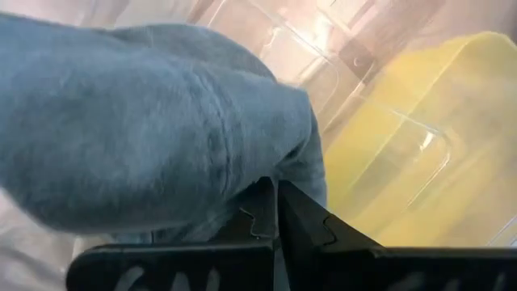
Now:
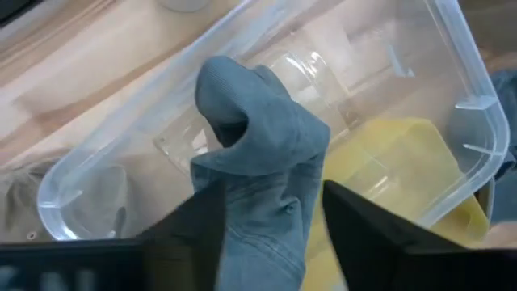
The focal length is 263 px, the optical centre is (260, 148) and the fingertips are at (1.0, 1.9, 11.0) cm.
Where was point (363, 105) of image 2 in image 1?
[374, 43]
